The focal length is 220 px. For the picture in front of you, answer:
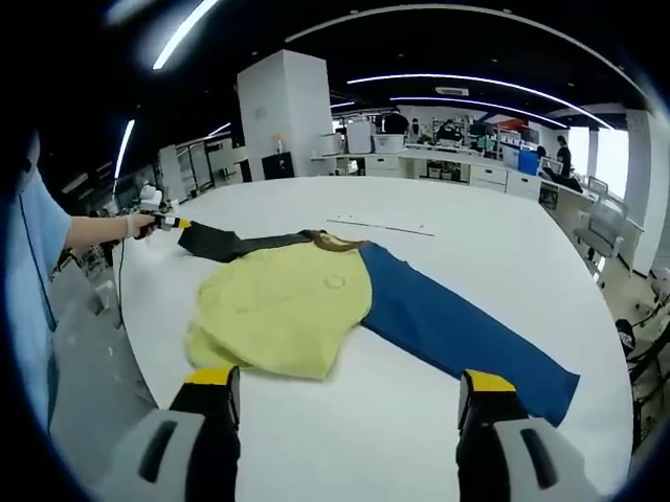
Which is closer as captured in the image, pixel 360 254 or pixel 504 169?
pixel 360 254

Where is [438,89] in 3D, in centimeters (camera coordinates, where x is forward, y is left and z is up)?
(409.4, -246.1, 482.0)

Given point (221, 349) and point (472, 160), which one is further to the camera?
point (472, 160)

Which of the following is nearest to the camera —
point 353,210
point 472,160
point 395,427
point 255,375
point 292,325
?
point 395,427

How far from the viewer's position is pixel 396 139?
2.139 meters

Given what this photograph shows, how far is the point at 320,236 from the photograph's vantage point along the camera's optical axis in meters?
0.481

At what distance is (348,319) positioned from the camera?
274 millimetres

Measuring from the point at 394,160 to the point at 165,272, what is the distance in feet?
7.503

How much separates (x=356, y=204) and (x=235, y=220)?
0.449 metres

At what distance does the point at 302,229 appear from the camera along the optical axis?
1.871 ft

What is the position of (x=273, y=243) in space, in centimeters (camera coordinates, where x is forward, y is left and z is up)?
(50.8, 17.4, 6.0)

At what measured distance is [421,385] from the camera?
0.650 ft

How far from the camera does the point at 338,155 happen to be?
2.429 meters

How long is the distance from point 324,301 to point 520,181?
2362mm

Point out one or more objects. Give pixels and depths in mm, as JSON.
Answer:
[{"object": "blue sleeve", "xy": [461, 335], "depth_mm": 240}, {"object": "white table", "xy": [471, 225], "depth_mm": 502}, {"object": "black sleeve", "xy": [225, 244], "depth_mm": 534}, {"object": "white pillar", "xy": [277, 115], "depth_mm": 2336}]

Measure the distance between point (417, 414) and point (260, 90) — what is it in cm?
357.9

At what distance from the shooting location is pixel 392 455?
0.140 m

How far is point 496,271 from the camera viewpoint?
33.5 centimetres
